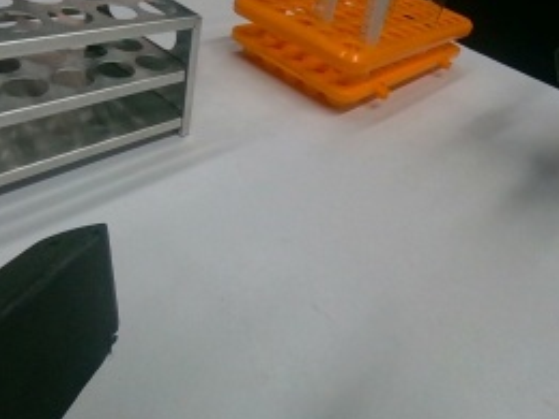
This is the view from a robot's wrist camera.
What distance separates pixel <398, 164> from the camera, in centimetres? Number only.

32

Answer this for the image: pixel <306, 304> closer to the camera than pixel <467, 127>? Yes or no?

Yes

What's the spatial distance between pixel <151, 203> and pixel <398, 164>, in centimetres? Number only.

17

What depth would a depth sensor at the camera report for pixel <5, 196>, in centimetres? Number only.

22

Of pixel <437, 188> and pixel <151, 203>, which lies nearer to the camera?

pixel <151, 203>

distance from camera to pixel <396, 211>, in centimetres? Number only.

28

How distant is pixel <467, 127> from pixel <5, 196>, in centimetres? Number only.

34

